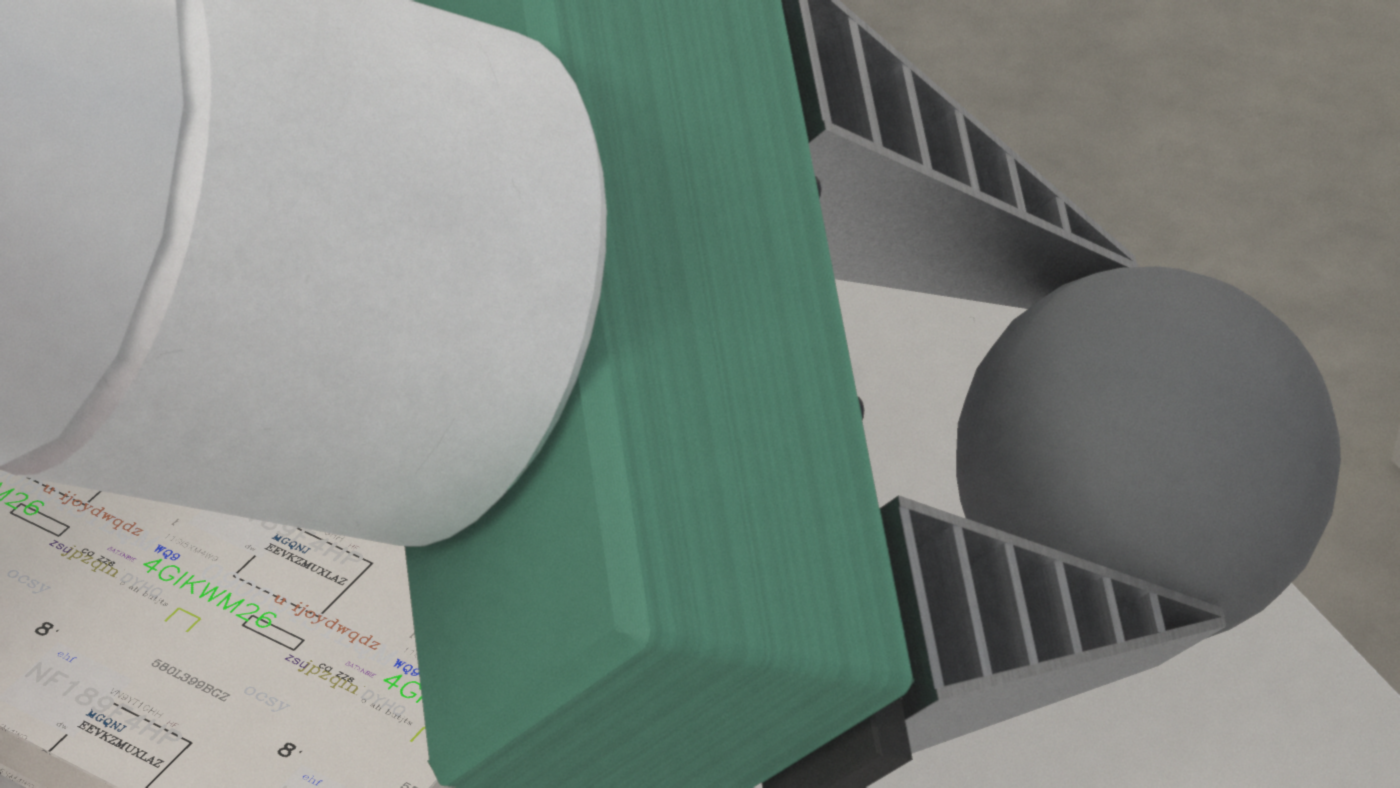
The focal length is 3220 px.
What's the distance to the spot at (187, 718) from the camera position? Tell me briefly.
Approximately 74.3 cm.
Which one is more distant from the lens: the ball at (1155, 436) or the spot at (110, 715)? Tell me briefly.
The spot at (110, 715) is further away.
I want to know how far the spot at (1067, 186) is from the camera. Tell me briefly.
Depth: 243.1 cm.
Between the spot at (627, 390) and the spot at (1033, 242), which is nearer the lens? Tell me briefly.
The spot at (627, 390) is closest.
